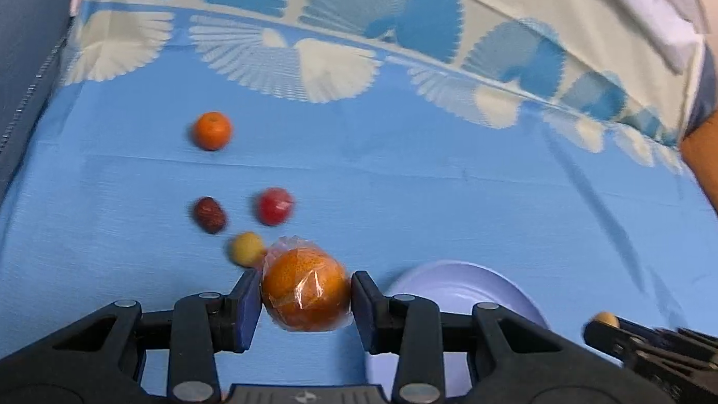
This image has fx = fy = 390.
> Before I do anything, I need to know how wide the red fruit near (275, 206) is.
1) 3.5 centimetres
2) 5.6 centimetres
1) 3.5 centimetres
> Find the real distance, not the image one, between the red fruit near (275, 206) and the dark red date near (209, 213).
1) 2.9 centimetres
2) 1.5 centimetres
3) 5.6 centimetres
3) 5.6 centimetres
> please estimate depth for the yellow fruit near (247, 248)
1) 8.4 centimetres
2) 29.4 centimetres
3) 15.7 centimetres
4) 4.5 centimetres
2) 29.4 centimetres
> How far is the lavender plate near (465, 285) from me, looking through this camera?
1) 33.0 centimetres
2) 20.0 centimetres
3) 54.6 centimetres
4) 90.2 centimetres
1) 33.0 centimetres
